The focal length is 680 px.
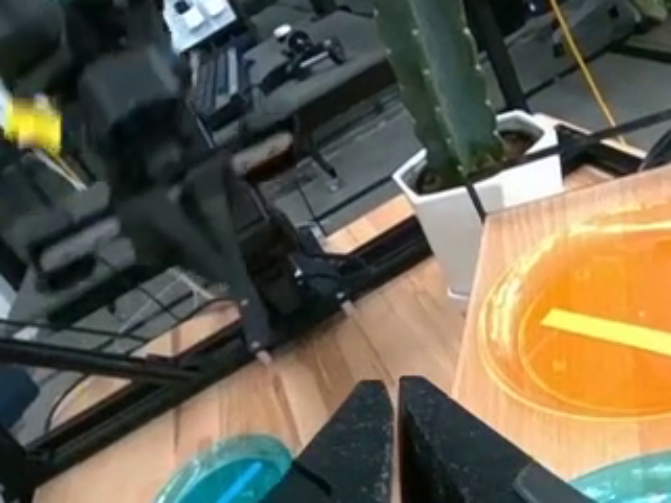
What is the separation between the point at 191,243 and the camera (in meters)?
0.396

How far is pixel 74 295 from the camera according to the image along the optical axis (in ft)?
3.524

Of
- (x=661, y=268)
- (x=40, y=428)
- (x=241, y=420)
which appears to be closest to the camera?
(x=661, y=268)

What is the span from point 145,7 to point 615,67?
9.850 feet

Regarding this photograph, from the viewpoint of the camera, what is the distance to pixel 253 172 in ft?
1.490

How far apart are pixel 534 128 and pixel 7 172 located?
11.552 feet

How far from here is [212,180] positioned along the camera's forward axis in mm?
409

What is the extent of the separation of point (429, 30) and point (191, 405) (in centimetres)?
47.4

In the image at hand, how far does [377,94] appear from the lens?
1.086 meters

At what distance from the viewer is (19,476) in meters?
0.755

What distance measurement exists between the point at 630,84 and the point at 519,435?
2870 mm

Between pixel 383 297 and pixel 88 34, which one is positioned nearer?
pixel 88 34

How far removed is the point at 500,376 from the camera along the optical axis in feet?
1.110

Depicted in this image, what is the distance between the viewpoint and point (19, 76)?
0.390 metres

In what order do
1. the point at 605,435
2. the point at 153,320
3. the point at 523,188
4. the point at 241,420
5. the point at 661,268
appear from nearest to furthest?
1. the point at 605,435
2. the point at 661,268
3. the point at 523,188
4. the point at 241,420
5. the point at 153,320

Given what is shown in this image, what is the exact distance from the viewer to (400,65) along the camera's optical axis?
0.547 metres

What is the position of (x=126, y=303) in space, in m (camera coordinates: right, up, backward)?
(-0.335, -0.084, -1.076)

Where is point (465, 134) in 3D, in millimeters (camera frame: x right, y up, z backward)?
(105, 94, -556)

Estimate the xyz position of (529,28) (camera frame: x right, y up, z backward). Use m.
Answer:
(0.970, 1.113, -3.449)

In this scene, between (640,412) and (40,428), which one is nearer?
(640,412)

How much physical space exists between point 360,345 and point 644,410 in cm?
42.3

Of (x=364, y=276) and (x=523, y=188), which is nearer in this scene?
(x=523, y=188)

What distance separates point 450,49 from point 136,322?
2.155 ft
